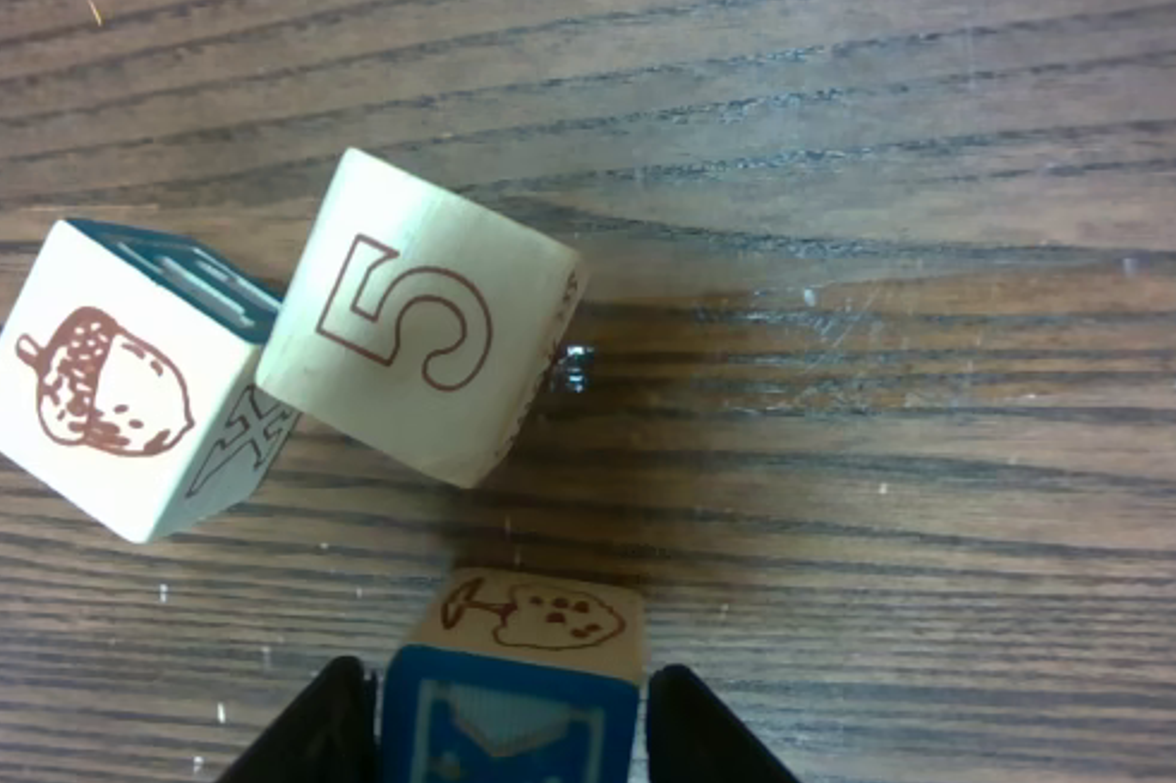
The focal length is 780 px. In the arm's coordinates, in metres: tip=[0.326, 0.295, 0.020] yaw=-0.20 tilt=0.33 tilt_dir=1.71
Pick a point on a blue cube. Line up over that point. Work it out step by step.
Blue cube: pixel (504, 709)
Going straight down, the gripper lands at: (528, 703)
Error right in the picture ≈ -0.001 m
Error up in the picture ≈ 0.005 m
Picture right, in the arm's axes = (cos(yaw), sin(yaw)) = (cos(-0.20), sin(-0.20)) = (0.980, -0.199)
Picture up, in the arm's axes = (-sin(yaw), cos(yaw)) = (0.199, 0.980)
Move = error right × picture right + error up × picture up = -0.001 × (0.980, -0.199) + 0.005 × (0.199, 0.980) = (0.000, 0.005) m
New position = tip + move = (0.326, 0.295) + (0.000, 0.005) = (0.326, 0.300) m
Length of the move = √(0.000² + 0.005²) = 0.005 m
Lined up before the move (within 0.02 m)? 0.005 < 0.02, so yes
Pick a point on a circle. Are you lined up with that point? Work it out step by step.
Circle: pixel (532, 618)
Going straight down, the gripper lands at: (528, 703)
Error right in the picture ≈ 0.000 m
Error up in the picture ≈ 0.008 m
Picture right, in the arm's axes = (cos(yaw), sin(yaw)) = (cos(-0.20), sin(-0.20)) = (0.980, -0.199)
Picture up, in the arm's axes = (-sin(yaw), cos(yaw)) = (0.199, 0.980)
Move = error right × picture right + error up × picture up = 0.000 × (0.980, -0.199) + 0.008 × (0.199, 0.980) = (0.002, 0.008) m
New position = tip + move = (0.326, 0.295) + (0.002, 0.008) = (0.328, 0.303) m
Length of the move = √(0.002² + 0.008²) = 0.008 m
Lined up (within 0.02 m)? 0.008 < 0.02, so yes
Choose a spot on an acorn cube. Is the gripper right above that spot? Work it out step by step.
Acorn cube: pixel (106, 398)
Going straight down, the gripper lands at: (528, 703)
Error right in the picture ≈ -0.052 m
Error up in the picture ≈ 0.036 m
Picture right, in the arm's axes = (cos(yaw), sin(yaw)) = (cos(-0.20), sin(-0.20)) = (0.980, -0.199)
Picture up, in the arm's axes = (-sin(yaw), cos(yaw)) = (0.199, 0.980)
Move = error right × picture right + error up × picture up = -0.052 × (0.980, -0.199) + 0.036 × (0.199, 0.980) = (-0.044, 0.046) m
New position = tip + move = (0.326, 0.295) + (-0.044, 0.046) = (0.282, 0.341) m
Length of the move = √((-0.044)² + 0.046²) = 0.064 m
Lined up (within 0.02 m)? 0.064 ≥ 0.02, so no
